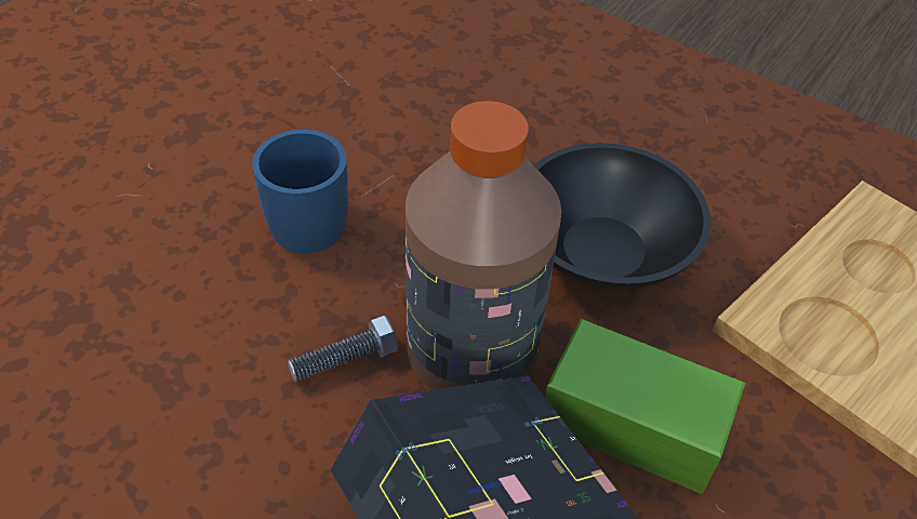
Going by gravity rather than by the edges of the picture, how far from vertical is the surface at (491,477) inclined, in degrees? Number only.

61

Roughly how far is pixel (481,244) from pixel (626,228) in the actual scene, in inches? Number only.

6.9

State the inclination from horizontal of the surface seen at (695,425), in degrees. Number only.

0

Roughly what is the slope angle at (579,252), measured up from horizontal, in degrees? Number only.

0

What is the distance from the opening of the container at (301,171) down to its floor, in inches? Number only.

1.8

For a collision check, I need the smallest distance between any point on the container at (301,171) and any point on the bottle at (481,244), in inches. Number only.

2.6

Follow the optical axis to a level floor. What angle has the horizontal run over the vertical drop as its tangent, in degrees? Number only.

41

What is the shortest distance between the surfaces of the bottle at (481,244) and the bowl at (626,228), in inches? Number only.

0.6

